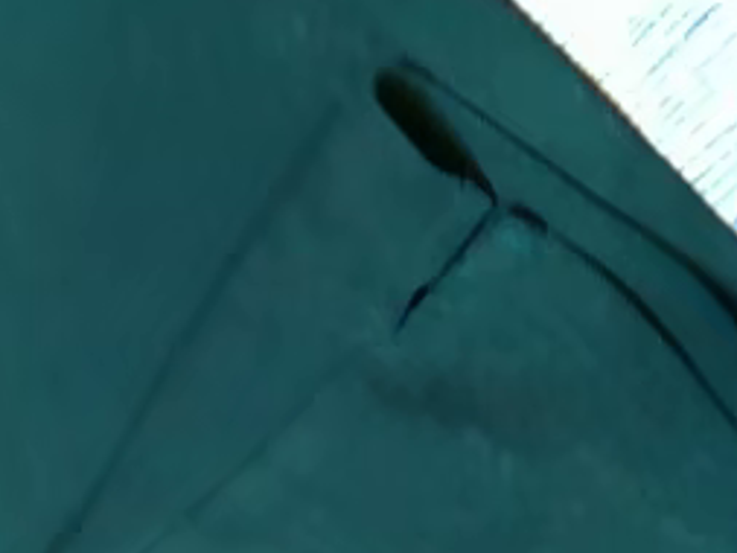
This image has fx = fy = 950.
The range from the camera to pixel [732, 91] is 18.6 centimetres.
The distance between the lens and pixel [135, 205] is 26.4 centimetres.
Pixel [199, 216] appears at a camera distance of 25.5 centimetres.
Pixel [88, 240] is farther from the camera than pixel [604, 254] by 7.1 centimetres.
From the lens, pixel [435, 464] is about 24.9 centimetres away.
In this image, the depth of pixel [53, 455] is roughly 32.9 centimetres.
